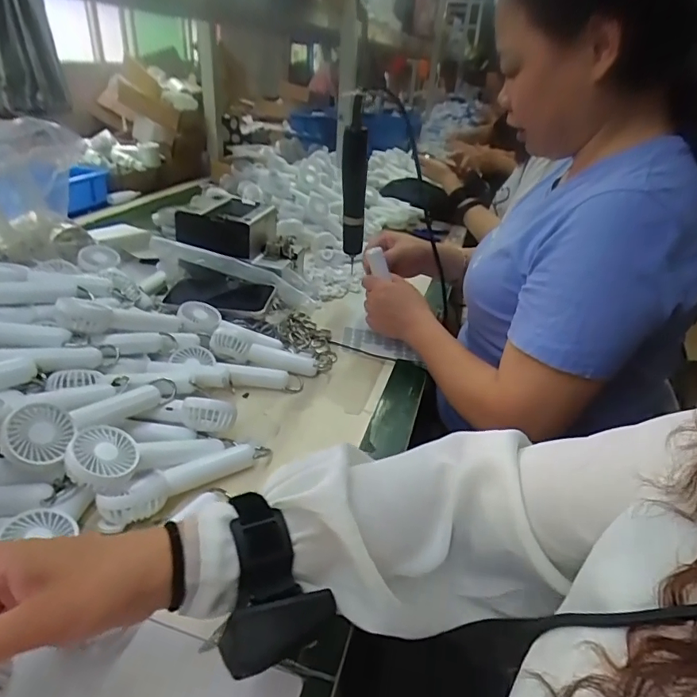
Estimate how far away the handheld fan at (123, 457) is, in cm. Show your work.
Edges: (78, 432), (220, 450)
Physical size across the view ≈ 13.9 cm
Size in the image = √((220 - 78)² + (450 - 432)²) = 143 px
Focal length ≈ 480 px
Depth = focal length × physical size / size in the image = 480 × 13.9 / 143 = 46.7 cm
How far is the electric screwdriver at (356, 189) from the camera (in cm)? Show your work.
Edges: (354, 96), (352, 265)
Physical size across the view ≈ 26.5 cm
Size in the image = √((354 - 352)² + (265 - 96)²) = 169 px
Depth = focal length × physical size / size in the image = 480 × 26.5 / 169 = 75.3 cm
